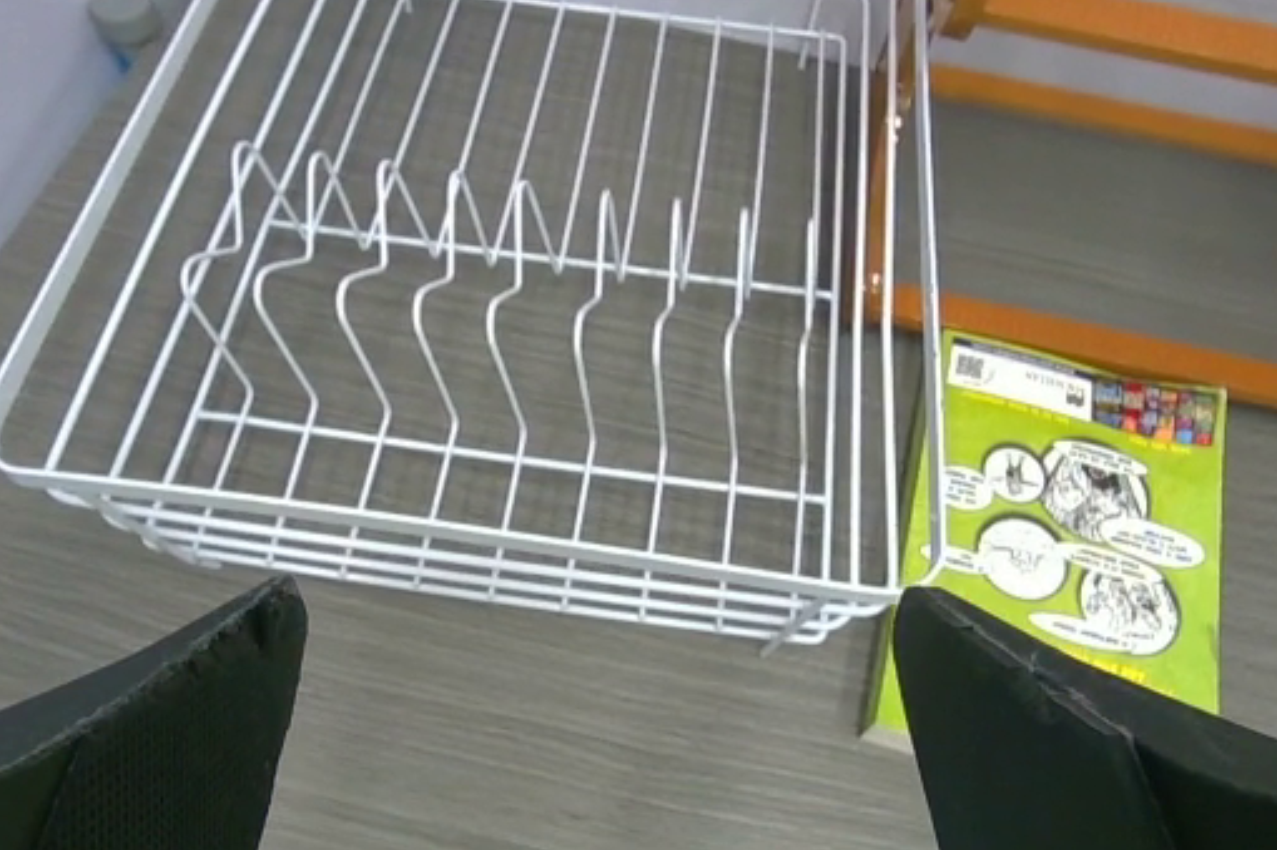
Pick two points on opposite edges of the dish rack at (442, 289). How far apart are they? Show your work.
Actual size: about 34.3 cm
Edges: (66, 243), (891, 265)
Size in pixels = sqrt((891 - 66)^2 + (265 - 243)^2) = 825 px
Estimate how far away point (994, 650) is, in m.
0.114
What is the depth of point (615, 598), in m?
0.403
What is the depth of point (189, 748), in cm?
10.8
